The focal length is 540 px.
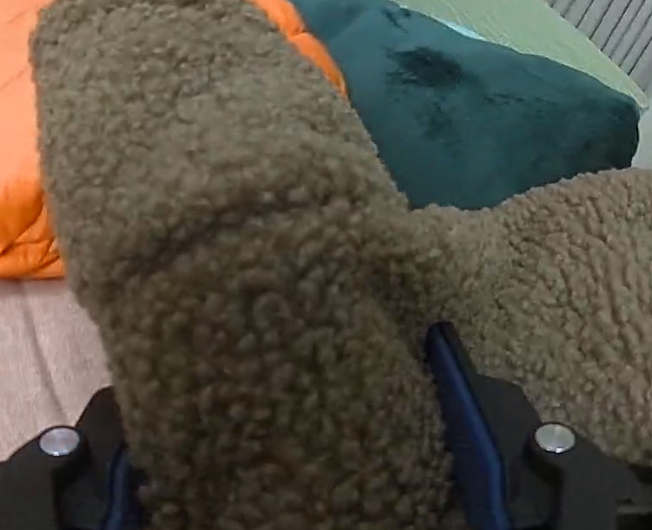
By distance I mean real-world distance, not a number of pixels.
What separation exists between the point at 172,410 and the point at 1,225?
140mm

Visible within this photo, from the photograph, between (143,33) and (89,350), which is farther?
(89,350)

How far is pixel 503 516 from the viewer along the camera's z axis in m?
0.070

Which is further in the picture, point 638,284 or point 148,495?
point 638,284

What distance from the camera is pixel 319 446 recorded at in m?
0.083

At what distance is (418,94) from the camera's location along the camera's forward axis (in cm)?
27.8

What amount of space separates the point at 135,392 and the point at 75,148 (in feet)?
0.145

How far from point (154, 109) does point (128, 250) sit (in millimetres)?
27

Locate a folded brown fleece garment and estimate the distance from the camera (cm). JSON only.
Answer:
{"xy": [234, 258], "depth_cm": 8.2}

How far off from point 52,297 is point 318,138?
154 mm

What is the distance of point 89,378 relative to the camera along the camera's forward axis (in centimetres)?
18.2

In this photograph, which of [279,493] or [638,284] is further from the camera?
[638,284]

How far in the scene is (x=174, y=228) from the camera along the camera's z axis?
0.265 feet

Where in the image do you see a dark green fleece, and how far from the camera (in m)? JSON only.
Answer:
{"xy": [477, 110], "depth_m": 0.265}

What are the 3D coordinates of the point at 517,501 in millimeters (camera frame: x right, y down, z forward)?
(29, 36, 72)

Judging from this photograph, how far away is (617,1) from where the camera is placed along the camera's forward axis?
940 millimetres

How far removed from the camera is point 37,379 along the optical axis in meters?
0.172

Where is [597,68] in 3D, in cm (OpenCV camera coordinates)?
(52.0, -35.6, 86.9)

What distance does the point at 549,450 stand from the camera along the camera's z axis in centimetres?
7.6
